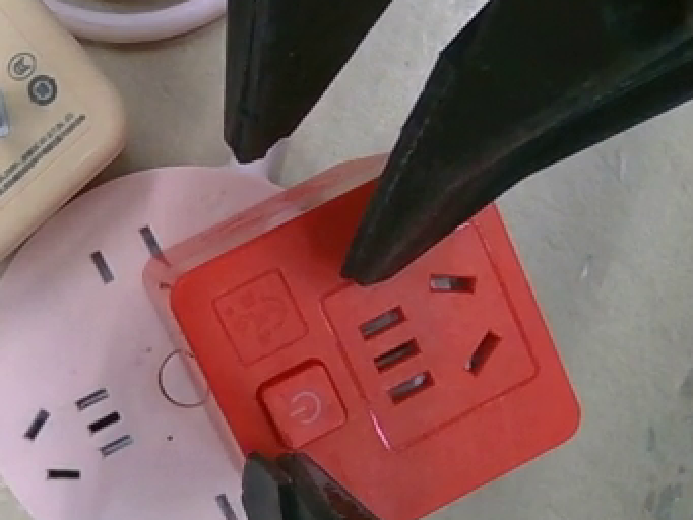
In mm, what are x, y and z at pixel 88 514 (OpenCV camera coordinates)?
(-61, 61, 198)

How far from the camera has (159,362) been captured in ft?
0.662

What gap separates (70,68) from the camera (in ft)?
0.538

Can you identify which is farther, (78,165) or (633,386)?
(633,386)

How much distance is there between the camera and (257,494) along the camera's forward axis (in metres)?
0.150

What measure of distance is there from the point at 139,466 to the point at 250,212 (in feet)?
0.217

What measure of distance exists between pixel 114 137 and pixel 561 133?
0.088 m

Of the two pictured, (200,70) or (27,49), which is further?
(200,70)

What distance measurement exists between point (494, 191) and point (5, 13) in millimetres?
99

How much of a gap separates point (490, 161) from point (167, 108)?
0.138 m

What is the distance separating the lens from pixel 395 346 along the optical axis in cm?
15.6

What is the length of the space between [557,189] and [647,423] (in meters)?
0.075

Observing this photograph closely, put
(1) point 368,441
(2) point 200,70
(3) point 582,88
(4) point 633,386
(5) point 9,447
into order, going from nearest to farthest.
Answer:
(3) point 582,88 < (1) point 368,441 < (5) point 9,447 < (2) point 200,70 < (4) point 633,386

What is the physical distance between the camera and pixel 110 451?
0.652 feet

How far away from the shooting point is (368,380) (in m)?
0.154

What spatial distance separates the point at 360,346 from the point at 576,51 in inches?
3.03

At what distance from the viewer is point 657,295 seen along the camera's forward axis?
27.3 cm

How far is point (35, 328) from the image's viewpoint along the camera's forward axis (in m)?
0.192

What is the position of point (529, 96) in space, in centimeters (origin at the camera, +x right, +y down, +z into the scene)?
(1.8, -1.6, 9.5)

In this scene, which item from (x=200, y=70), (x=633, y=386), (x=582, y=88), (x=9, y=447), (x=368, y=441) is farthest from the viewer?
(x=633, y=386)

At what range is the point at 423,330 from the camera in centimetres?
15.7

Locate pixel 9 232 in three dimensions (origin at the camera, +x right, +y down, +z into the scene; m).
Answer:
(-0.066, -0.006, 0.164)

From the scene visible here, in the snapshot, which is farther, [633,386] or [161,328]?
[633,386]
